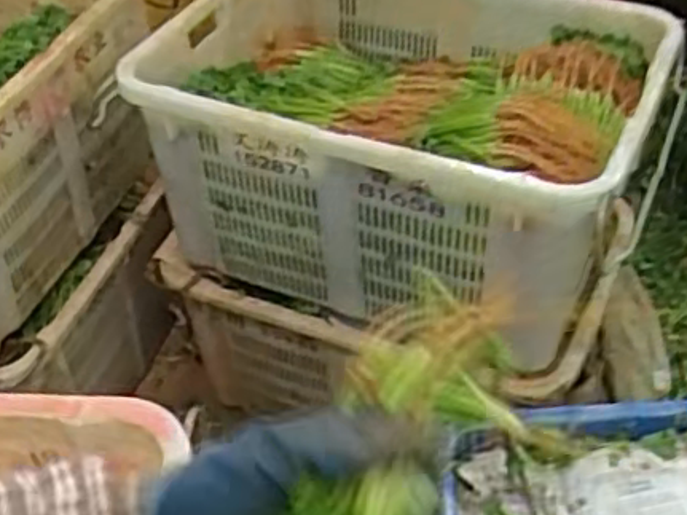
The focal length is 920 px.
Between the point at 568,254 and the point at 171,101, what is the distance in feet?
1.78

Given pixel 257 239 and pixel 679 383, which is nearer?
pixel 257 239

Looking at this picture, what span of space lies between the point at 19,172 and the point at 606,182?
0.80 meters

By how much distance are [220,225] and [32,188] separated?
27.9 centimetres

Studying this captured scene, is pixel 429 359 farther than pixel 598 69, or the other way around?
pixel 598 69

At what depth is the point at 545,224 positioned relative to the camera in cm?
109.7

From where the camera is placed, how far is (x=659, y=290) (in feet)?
6.08

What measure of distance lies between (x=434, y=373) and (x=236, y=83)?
0.98 metres

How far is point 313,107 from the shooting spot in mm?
1273

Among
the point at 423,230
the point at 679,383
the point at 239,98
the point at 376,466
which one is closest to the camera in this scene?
the point at 376,466

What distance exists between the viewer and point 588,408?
1237 millimetres

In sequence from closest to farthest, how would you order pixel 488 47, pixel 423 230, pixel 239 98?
pixel 423 230, pixel 239 98, pixel 488 47

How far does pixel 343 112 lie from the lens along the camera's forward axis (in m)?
1.22

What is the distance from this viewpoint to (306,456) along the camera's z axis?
1.089 ft

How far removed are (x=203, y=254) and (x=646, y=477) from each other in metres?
0.72

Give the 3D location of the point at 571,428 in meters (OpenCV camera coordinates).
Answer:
(0.305, 0.228, 1.227)

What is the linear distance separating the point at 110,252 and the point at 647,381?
0.94 meters

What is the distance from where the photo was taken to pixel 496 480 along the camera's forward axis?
47.45 inches

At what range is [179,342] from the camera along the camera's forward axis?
1.84m

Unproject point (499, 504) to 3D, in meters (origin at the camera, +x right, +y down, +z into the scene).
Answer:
(0.200, 0.316, 1.171)

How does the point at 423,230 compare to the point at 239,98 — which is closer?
the point at 423,230

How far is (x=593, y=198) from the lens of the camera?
1.04m

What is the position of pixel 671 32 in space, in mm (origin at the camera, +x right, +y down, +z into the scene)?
(443, -303, 1246)
